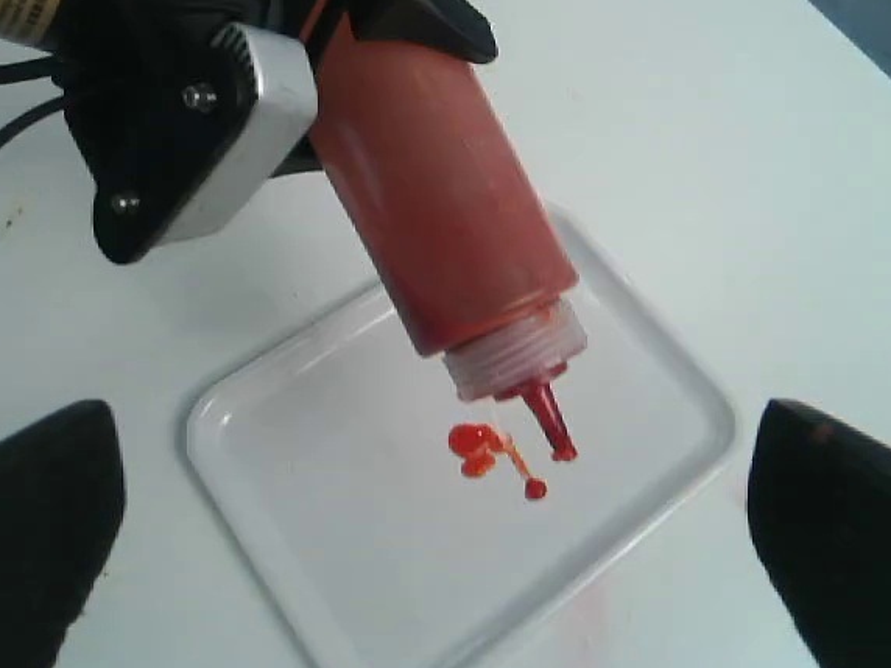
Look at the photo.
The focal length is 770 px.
The bottle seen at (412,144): offset from the fingertips, in the hand frame?
0.3 cm left, 3.2 cm up, 12.8 cm forward
